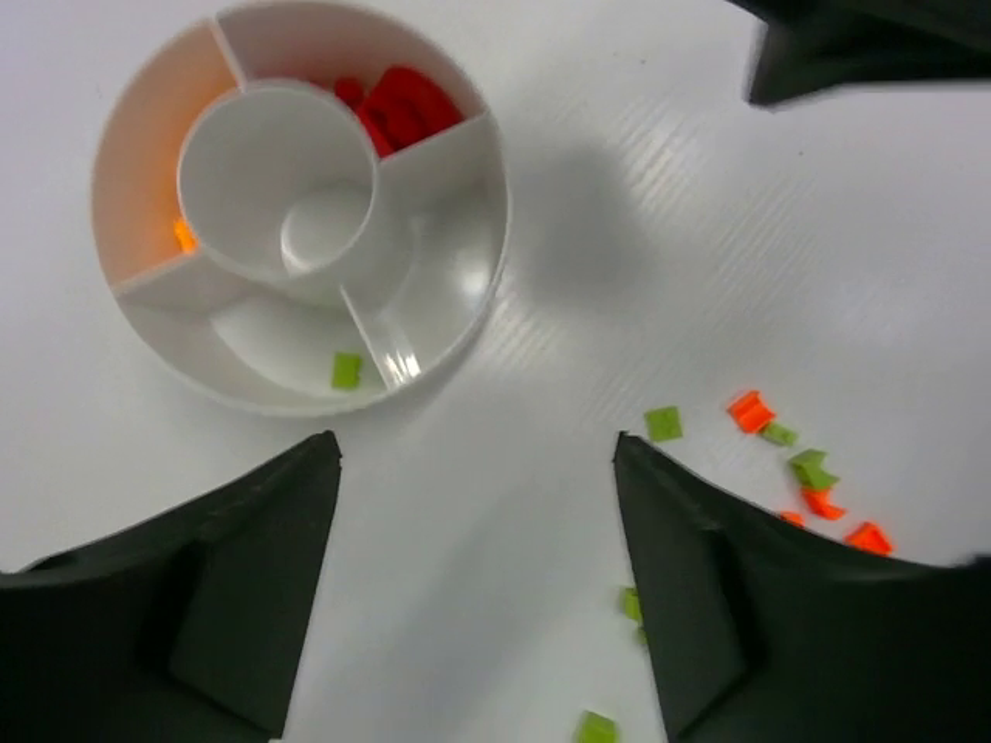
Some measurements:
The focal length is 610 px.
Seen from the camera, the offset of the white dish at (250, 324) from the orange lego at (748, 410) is 9.6 inches to the left, 1.7 inches up and 0.9 inches back.
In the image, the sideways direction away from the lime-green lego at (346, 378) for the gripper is right.
